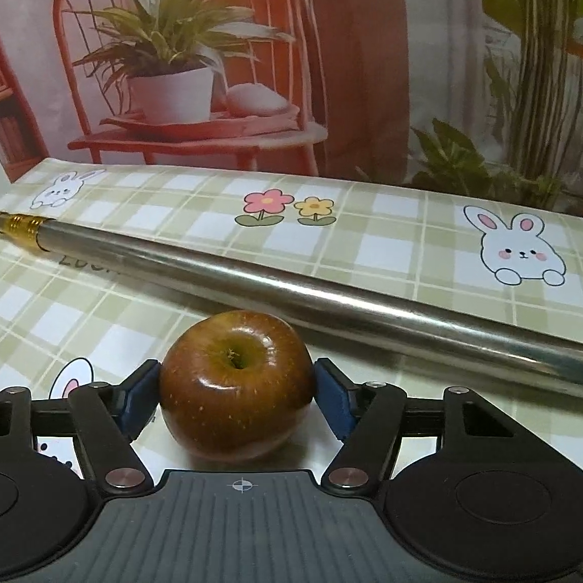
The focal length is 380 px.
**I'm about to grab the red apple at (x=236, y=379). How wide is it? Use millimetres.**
about 53 millimetres

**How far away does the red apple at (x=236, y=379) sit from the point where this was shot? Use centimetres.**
about 11.8 centimetres

